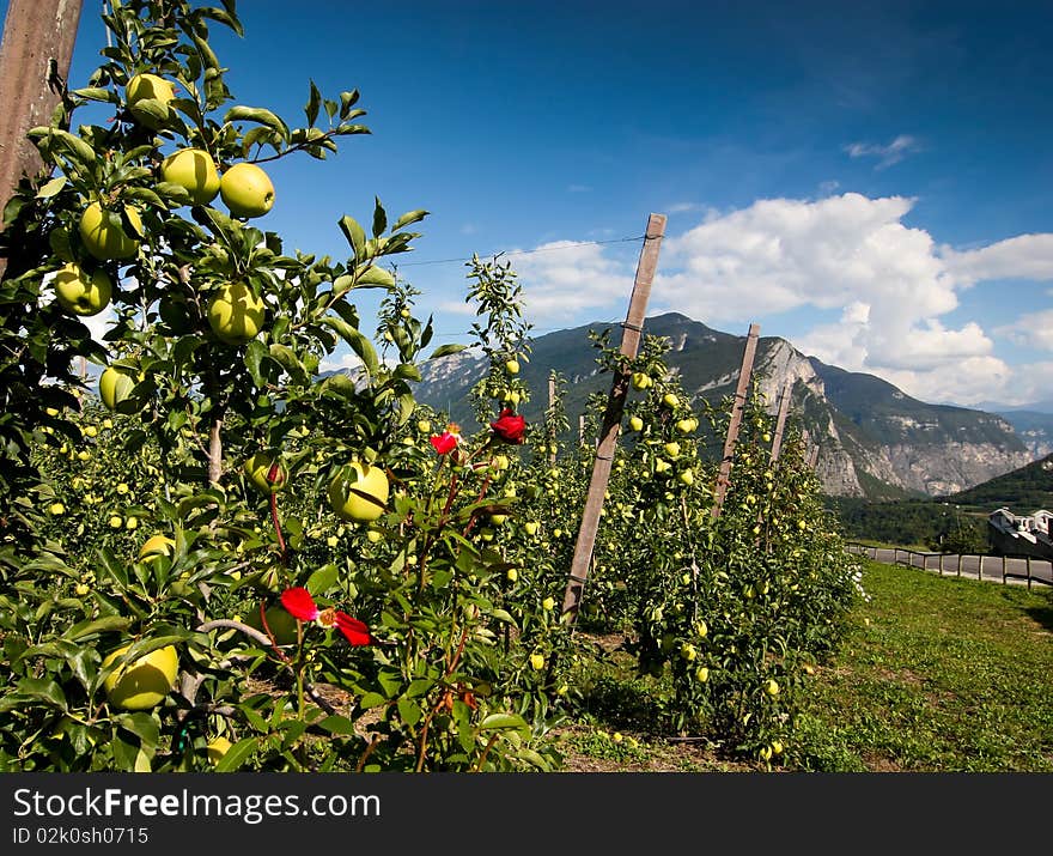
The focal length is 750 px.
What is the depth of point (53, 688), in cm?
65.3
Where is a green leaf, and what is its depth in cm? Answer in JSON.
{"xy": [257, 117], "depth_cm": 82.0}
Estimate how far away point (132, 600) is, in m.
0.702
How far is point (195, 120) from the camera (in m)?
0.793
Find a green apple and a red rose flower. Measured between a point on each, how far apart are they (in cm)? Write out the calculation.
Green apple: at (141, 679), depth ~ 66.3 cm
Red rose flower: at (324, 617), depth ~ 67.6 cm
Gap in the image plane ~ 16.7 cm
Depth gap = 67.6 - 66.3 = 1.3 cm
Straight-line distance = sqrt(gap in the image plane**2 + depth gap**2) = sqrt(16.7**2 + 1.3**2) = 16.8 cm
